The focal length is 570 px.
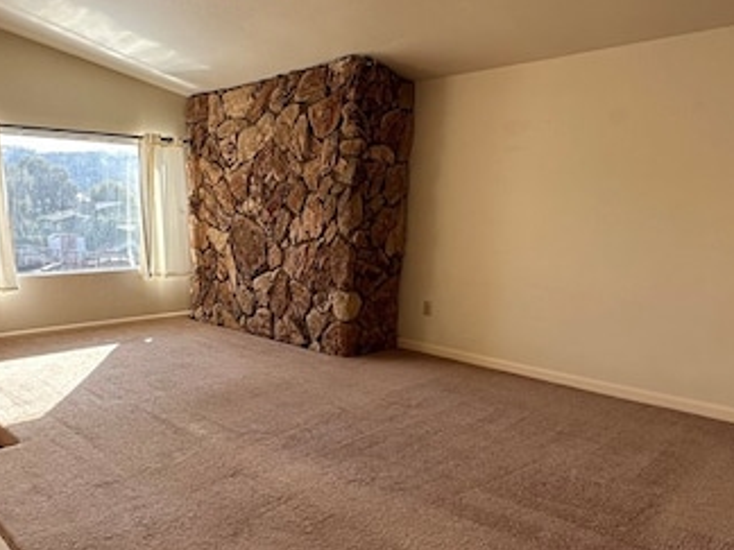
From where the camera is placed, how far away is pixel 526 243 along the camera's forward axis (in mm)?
4068

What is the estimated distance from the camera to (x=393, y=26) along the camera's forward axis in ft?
11.7

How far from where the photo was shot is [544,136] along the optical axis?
3985mm

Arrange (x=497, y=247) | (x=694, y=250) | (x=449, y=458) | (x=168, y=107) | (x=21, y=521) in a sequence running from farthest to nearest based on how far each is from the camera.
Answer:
(x=168, y=107)
(x=497, y=247)
(x=694, y=250)
(x=449, y=458)
(x=21, y=521)

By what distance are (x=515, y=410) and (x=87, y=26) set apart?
144 inches

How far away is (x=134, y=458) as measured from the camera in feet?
7.39

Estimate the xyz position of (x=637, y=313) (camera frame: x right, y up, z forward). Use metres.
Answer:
(1.52, -0.26, 3.69)

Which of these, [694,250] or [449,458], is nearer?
[449,458]

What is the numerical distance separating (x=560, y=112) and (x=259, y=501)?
3.04 m

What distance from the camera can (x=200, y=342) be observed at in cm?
434

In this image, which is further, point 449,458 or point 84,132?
point 84,132

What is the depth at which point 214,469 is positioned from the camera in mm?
2226

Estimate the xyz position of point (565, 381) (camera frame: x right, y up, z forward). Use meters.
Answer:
(1.22, -0.71, 3.93)

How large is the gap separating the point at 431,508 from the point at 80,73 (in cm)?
418

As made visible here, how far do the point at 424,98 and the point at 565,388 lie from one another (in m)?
2.26

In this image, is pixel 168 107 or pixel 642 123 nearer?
pixel 642 123

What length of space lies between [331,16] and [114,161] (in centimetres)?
239

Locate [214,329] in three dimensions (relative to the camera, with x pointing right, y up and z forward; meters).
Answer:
(-1.38, -0.49, 4.89)

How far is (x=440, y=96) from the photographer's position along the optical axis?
442 cm

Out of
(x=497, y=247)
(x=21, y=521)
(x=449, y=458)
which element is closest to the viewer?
(x=21, y=521)

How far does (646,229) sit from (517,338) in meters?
1.00

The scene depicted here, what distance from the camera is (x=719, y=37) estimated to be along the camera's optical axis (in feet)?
11.2

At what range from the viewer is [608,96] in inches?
148
